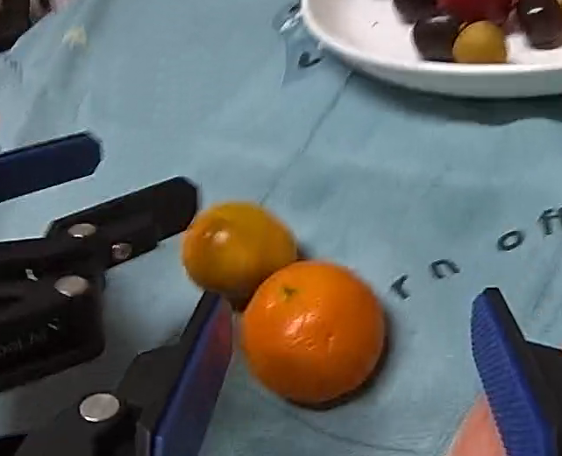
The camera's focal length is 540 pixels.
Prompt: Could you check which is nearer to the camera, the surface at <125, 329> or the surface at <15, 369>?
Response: The surface at <15, 369>

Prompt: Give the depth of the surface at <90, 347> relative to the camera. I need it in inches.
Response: 4.4 inches

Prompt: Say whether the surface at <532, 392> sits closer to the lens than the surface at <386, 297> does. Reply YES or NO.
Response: YES

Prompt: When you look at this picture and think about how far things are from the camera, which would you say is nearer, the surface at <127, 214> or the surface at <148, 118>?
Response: The surface at <127, 214>

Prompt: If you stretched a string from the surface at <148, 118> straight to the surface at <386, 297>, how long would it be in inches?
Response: 8.5 inches

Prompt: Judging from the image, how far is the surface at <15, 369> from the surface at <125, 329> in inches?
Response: 4.6 inches

